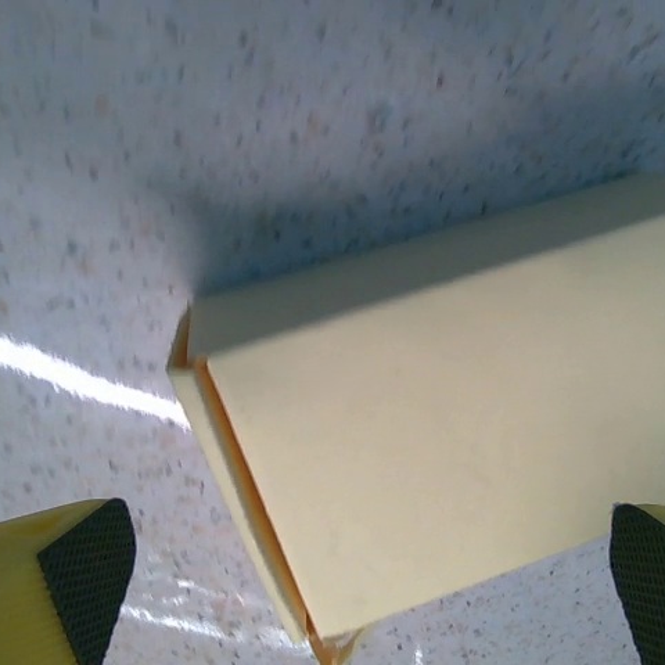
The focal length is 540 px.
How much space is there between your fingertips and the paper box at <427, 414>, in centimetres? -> Measured from the fingertips, the paper box at <427, 414> is 5.1 cm away.
